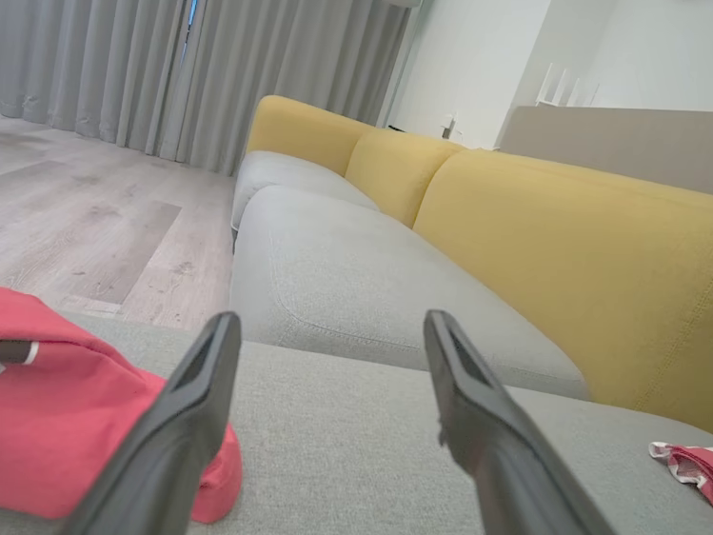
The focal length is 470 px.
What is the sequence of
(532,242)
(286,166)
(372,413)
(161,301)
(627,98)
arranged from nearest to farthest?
(372,413)
(532,242)
(161,301)
(627,98)
(286,166)

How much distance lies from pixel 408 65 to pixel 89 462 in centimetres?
339.7

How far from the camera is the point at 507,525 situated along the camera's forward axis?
2.58 inches

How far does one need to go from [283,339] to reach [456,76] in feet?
7.271

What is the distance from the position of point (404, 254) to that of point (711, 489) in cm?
69.9

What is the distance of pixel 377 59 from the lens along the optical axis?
353.5 centimetres

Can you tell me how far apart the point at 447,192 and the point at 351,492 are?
1.392m

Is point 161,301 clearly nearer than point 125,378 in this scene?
No

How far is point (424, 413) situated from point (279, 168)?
1.768 meters

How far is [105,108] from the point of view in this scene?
3.188 meters

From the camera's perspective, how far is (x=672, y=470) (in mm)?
433

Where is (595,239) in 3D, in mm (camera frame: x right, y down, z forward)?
(457, -53, 918)

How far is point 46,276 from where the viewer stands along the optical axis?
1.171 meters

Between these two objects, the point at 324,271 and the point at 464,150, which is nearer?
the point at 324,271

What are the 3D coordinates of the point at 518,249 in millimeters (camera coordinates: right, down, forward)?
(382, -40, 1129)

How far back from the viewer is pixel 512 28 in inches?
80.61

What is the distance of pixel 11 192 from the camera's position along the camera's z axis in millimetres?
1680

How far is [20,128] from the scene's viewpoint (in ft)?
9.150

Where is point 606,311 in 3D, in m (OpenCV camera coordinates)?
(0.445, 0.080, 0.846)

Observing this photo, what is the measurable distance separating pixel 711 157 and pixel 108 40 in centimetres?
342.1

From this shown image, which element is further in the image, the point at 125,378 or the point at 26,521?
the point at 125,378

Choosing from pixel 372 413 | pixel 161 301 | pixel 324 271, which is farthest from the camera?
pixel 161 301

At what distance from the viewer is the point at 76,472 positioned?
0.190 meters
